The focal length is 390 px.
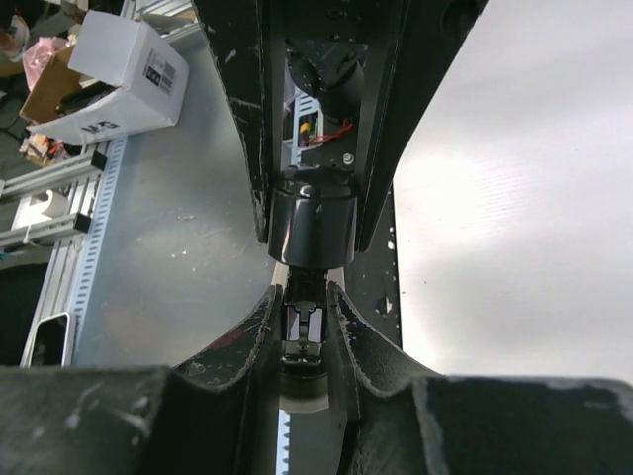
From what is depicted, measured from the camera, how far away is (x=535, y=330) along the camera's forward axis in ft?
1.080

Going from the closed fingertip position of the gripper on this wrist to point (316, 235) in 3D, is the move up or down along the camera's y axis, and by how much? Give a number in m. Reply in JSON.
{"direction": "up", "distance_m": 0.022}

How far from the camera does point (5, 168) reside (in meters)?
2.407

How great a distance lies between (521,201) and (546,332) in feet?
0.409

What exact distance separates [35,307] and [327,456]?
593 mm

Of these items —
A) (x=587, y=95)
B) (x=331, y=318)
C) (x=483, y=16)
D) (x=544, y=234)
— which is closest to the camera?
(x=331, y=318)

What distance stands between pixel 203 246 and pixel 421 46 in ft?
1.531

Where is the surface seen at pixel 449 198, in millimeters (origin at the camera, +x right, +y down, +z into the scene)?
(139, -44, 403)

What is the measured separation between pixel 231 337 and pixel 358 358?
31mm

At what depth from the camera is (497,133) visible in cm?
40.5

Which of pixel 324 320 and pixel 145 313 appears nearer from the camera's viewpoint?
pixel 324 320

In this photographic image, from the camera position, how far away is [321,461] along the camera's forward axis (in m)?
0.363

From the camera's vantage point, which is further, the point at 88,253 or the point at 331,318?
the point at 88,253

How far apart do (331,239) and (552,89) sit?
0.402 meters

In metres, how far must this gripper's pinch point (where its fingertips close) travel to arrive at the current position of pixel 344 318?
0.044

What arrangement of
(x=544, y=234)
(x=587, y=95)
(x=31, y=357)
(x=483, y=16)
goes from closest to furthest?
(x=544, y=234)
(x=587, y=95)
(x=483, y=16)
(x=31, y=357)

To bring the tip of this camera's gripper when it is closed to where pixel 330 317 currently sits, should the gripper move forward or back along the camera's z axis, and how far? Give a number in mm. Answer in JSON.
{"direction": "back", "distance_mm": 40}

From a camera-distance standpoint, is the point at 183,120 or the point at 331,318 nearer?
the point at 331,318

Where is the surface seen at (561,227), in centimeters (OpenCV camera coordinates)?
(22.2, -1.2, 34.8)

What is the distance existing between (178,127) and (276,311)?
0.604 meters

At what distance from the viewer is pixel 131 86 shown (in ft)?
1.828

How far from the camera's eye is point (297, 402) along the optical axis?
129mm

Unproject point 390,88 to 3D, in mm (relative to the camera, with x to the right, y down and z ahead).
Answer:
(19, -40, 101)

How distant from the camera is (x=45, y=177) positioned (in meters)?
0.717

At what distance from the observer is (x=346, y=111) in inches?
18.29

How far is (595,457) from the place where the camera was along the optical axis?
0.030 meters

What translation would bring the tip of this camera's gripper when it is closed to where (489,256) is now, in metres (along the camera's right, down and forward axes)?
(0.167, -0.005, 0.217)
